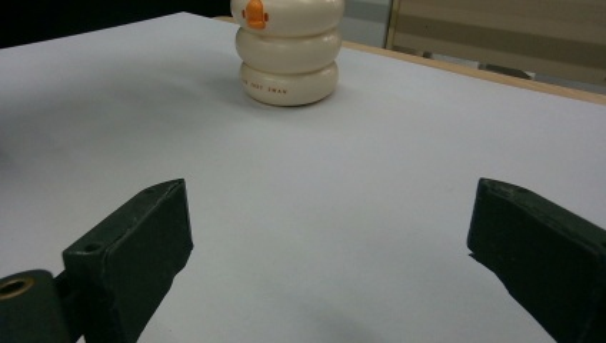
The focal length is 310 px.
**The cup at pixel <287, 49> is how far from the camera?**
269 mm

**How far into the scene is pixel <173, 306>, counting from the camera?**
148 mm

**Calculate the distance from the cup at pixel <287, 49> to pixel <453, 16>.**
1274 mm

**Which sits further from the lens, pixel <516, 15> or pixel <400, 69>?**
pixel <516, 15>

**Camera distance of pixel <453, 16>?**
1249 mm

